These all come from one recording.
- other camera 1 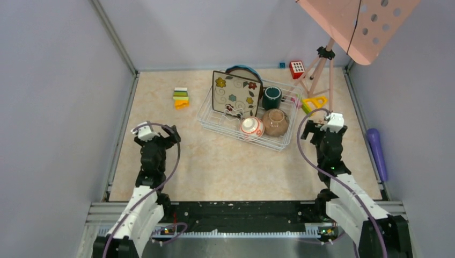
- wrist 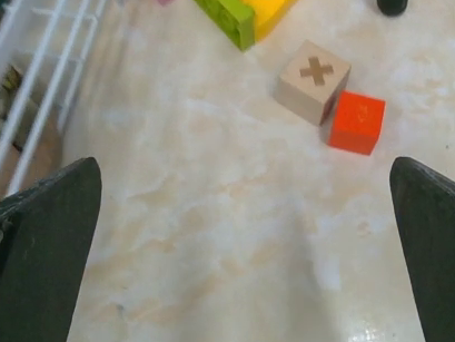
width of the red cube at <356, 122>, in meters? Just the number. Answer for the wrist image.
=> 0.026
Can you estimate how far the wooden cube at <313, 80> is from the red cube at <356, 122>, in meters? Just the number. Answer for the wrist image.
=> 0.033
